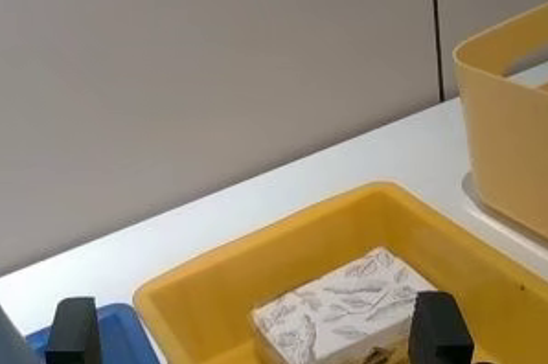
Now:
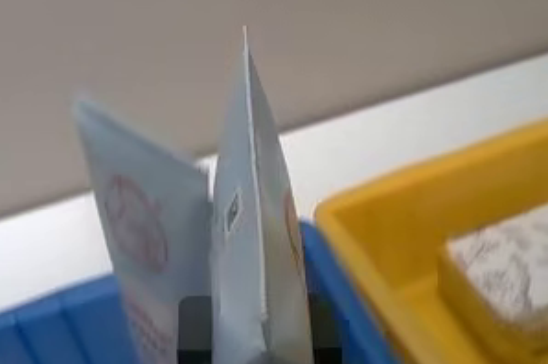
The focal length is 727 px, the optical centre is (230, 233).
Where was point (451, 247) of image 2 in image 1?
[256, 313]
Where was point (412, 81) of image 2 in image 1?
[249, 164]
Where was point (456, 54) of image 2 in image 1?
[285, 138]
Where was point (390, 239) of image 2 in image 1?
[206, 311]
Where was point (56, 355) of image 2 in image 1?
out of view
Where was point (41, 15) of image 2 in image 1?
out of view
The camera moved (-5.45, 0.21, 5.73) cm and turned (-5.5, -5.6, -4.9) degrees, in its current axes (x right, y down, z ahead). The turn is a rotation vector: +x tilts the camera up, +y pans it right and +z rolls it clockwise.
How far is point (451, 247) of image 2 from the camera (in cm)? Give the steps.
Same point in image 1: (256, 313)
Lens distortion: small
With the camera's turn undone = (256, 313) rotated by (5.5, 5.6, 4.9) degrees = (323, 248)
Parallax in x = 323 - 451 = -128 px
Pixels from centre = 323 - 230 = 93 px
Depth = (focal length × move right - pixels from centre × move ahead) / parallax = (727 × (-5.45) - 93 × 5.73) / (-128) = (-3962.15 - 532.89) / (-128) = -4495.04 / (-128) = 35.1 cm
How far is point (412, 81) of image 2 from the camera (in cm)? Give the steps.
Same point in image 1: (249, 164)
Lens distortion: small
With the camera's turn undone = (249, 164) rotated by (5.5, 5.6, 4.9) degrees = (330, 97)
Parallax in x = 330 - 412 = -82 px
Pixels from centre = 330 - 230 = 100 px
Depth = (focal length × move right - pixels from centre × move ahead) / parallax = (727 × (-5.45) - 100 × 5.73) / (-82) = (-3962.15 - 573) / (-82) = -4535.15 / (-82) = 55.3 cm
